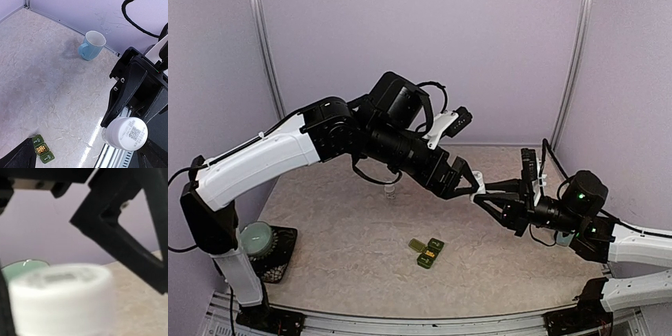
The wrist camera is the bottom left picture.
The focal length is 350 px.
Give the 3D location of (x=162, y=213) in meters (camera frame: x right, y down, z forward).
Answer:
(0.035, -0.017, 0.154)

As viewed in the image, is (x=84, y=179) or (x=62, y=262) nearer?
(x=84, y=179)

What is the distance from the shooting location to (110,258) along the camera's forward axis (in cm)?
91.5

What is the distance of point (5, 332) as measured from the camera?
80 mm

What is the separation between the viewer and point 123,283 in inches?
30.21

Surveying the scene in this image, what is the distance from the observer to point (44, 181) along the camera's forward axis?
183mm

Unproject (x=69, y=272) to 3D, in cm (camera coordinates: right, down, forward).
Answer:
(-0.4, 0.5, 8.9)

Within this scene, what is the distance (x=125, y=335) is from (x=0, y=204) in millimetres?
486

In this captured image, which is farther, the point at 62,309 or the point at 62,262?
the point at 62,262

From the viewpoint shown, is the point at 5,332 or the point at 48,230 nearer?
the point at 5,332

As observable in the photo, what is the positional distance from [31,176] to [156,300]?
567 mm

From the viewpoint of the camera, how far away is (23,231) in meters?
0.81

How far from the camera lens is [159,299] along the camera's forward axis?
689mm

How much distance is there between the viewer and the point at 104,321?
79mm

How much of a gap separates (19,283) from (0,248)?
74.9 cm

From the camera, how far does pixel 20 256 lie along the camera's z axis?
32.76 inches

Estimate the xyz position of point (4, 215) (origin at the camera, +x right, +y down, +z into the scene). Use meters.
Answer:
(-0.181, -0.083, 0.783)

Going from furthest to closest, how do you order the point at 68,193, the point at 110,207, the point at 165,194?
the point at 68,193 → the point at 110,207 → the point at 165,194

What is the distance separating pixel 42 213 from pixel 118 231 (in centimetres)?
65.0

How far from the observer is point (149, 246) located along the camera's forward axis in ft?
3.07

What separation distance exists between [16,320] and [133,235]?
33.18 inches

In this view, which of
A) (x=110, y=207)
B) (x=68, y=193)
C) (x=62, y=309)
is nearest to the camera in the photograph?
(x=62, y=309)

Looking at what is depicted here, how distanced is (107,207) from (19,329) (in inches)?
4.37
